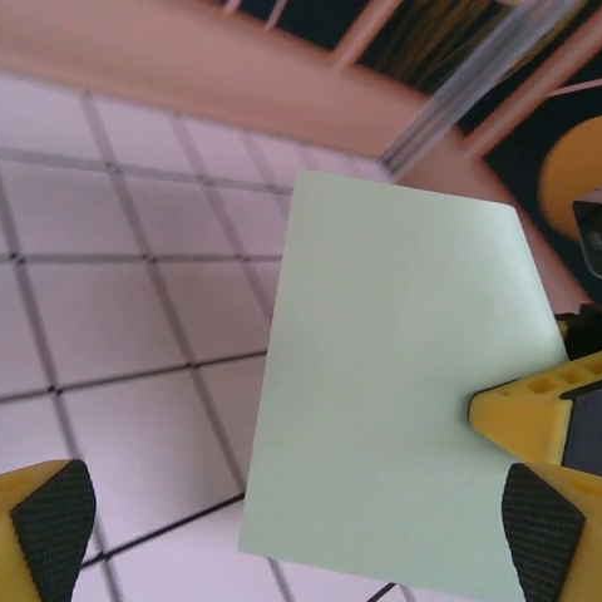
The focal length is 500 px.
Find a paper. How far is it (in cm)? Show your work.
Position in the image: (414, 307)
Endpoints: (377, 577), (443, 194)
Apparent size = sqrt((443 - 377)**2 + (577 - 194)**2) = 389 px
Actual size ~ 17.9 cm
Distance from the camera = focal length * actual size / apparent size = 500 * 17.9 / 389 = 23.0 cm
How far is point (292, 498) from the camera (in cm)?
23.4
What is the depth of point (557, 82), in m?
0.716
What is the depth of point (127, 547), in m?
0.275
